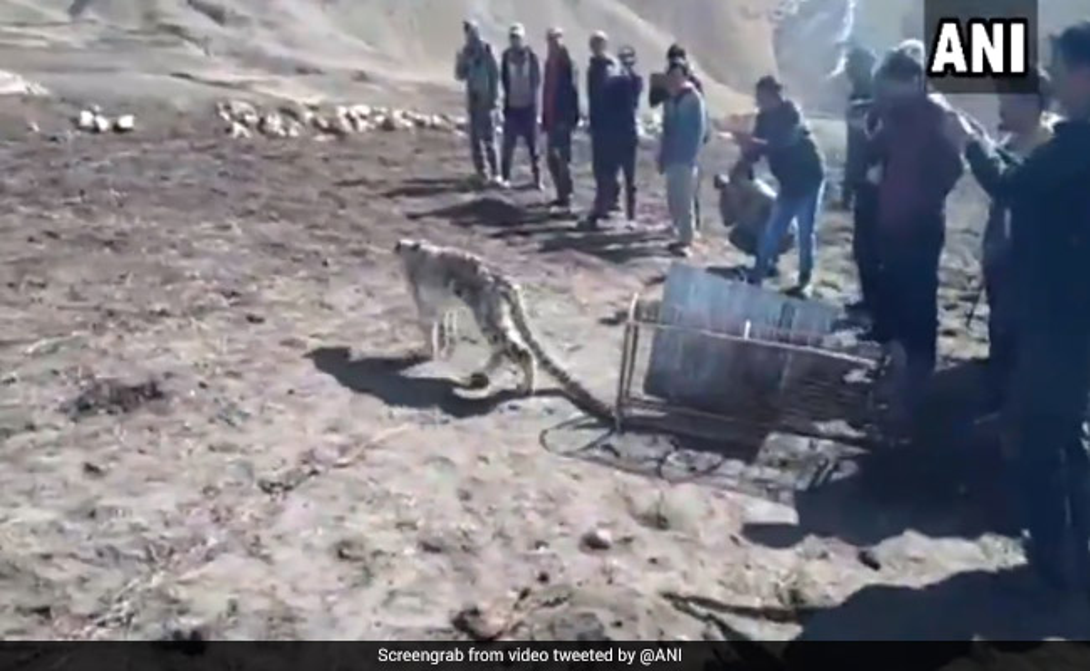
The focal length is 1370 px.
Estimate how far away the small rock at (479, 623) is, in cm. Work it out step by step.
Edge pixels: (455, 613), (502, 634)
Actual size ≈ 19.5 cm
Size in the image = √((502 − 455)² + (634 − 613)²) = 51 px
Depth = focal length × actual size / size in the image = 1370 × 19.5 / 51 = 523.8 cm
